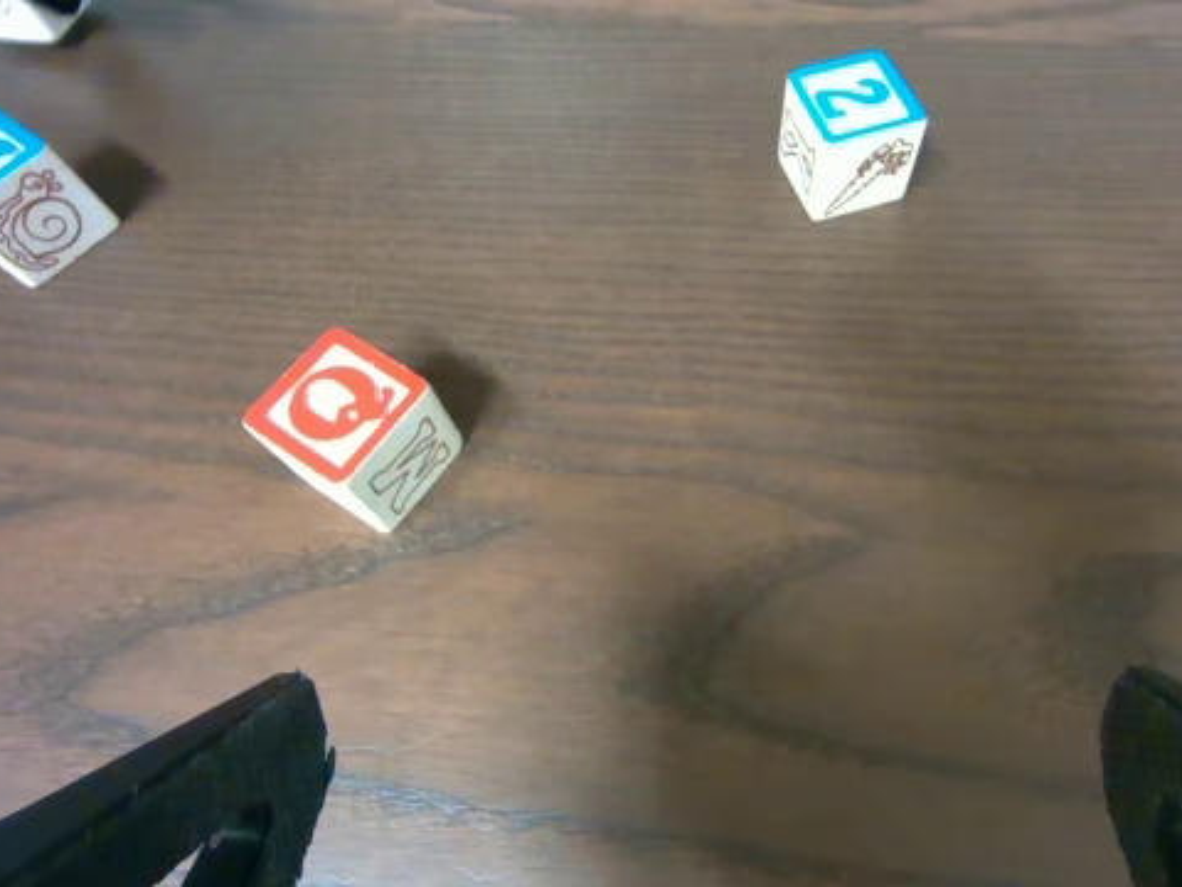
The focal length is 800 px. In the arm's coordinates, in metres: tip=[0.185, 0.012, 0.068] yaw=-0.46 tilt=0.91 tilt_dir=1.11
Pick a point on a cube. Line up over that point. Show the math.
Cube: pixel (6, 193)
Spot straight below the gripper: (704, 788)
Gap right in the image ≈ -0.181 m
Gap up in the image ≈ 0.137 m
Image right, in the arm's axes = (cos(yaw), sin(yaw)) = (cos(-0.46), sin(-0.46)) = (0.896, -0.444)
Image up, in the arm's axes = (-sin(yaw), cos(yaw)) = (0.444, 0.896)
Move = gap right · image right + gap up · image up = -0.181 · (0.896, -0.444) + 0.137 · (0.444, 0.896) = (-0.101, 0.203) m
Target = tip + move = (0.185, 0.012) + (-0.101, 0.203) = (0.084, 0.215) m
Distance to move = √((-0.101)² + 0.203²) = 0.227 m
Lined up before the move (within 0.02 m)? 0.227 ≥ 0.02, so no
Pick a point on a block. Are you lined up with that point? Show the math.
Block: pixel (853, 119)
Spot straight below the gripper: (704, 788)
Gap right in the image ≈ 0.039 m
Gap up in the image ≈ 0.159 m
Image right, in the arm's axes = (cos(yaw), sin(yaw)) = (cos(-0.46), sin(-0.46)) = (0.896, -0.444)
Image up, in the arm's axes = (-sin(yaw), cos(yaw)) = (0.444, 0.896)
Move = gap right · image right + gap up · image up = 0.039 · (0.896, -0.444) + 0.159 · (0.444, 0.896) = (0.106, 0.125) m
Target = tip + move = (0.185, 0.012) + (0.106, 0.125) = (0.291, 0.137) m
Distance to move = √(0.106² + 0.125²) = 0.164 m
Lined up (within 0.02 m)? 0.164 ≥ 0.02, so no
